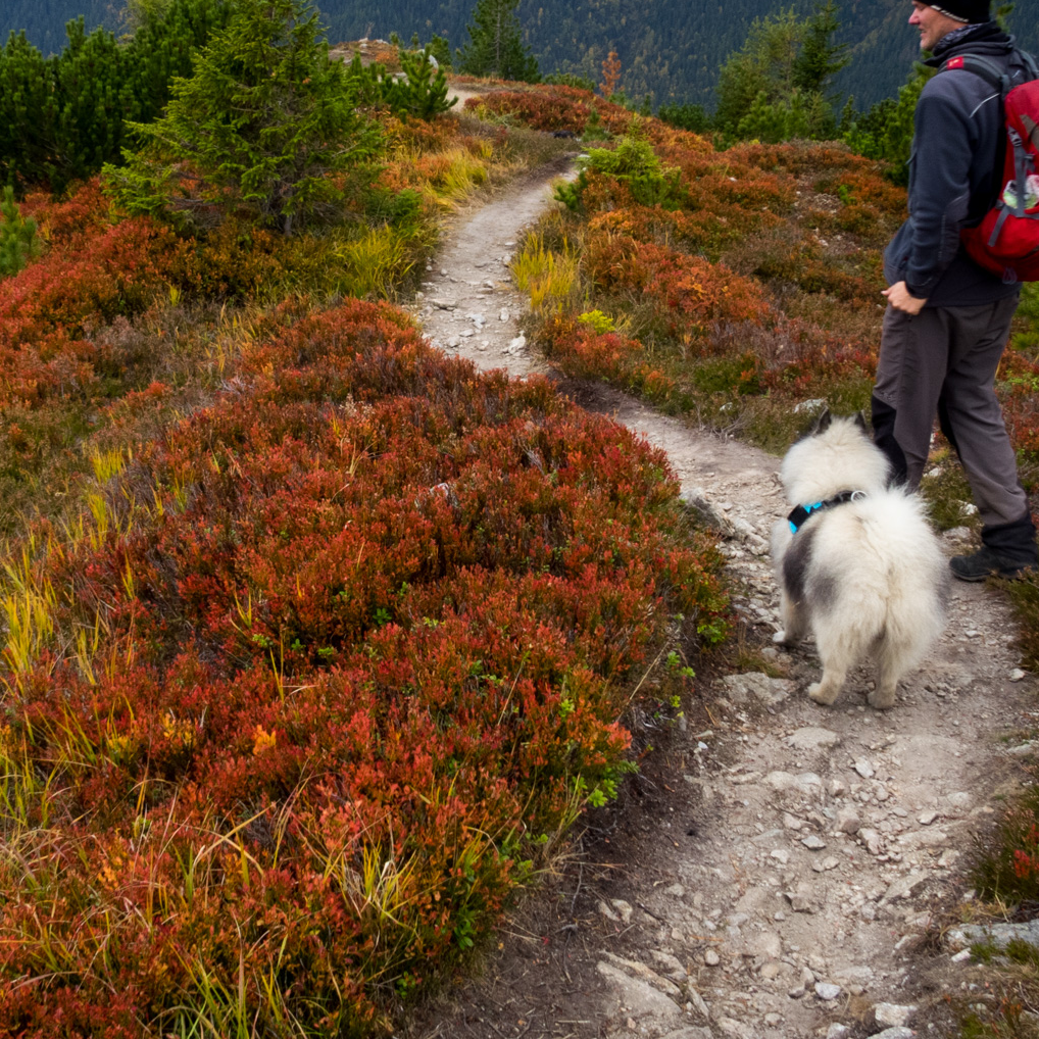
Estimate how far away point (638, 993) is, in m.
2.881
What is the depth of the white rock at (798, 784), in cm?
385.4
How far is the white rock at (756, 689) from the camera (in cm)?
441.8
